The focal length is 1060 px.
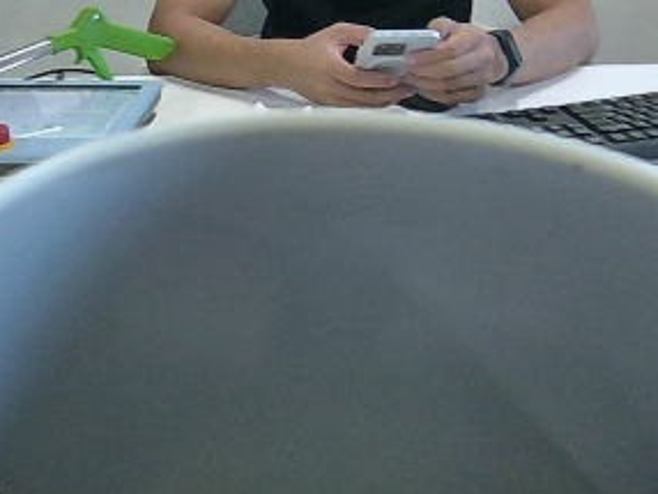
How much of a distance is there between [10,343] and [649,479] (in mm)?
69

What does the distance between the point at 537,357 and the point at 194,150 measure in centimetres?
4.5

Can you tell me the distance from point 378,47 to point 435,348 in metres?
0.98

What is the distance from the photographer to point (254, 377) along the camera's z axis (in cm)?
12.9

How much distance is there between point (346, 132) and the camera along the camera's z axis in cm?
12.2

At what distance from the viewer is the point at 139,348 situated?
0.12 meters

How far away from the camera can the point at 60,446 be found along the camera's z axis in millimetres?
119

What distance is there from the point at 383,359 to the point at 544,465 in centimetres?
2.2

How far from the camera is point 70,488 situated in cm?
12.2

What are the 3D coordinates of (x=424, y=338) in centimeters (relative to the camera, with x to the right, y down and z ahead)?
(1.1, 1.1, 12.8)

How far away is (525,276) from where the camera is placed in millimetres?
121

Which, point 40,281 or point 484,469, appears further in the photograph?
point 484,469

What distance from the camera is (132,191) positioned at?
0.374ft

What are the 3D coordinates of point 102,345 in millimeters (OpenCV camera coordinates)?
(-25, 11, 118)

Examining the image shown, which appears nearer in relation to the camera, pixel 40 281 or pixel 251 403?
pixel 40 281

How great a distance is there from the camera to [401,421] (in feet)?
0.43
